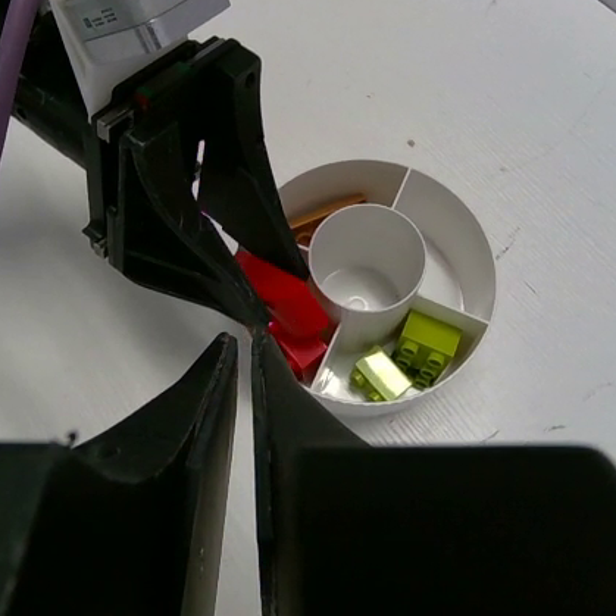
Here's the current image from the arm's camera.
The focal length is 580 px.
The yellow-green lego at pixel column 427, row 347 measures 3 centimeters across.
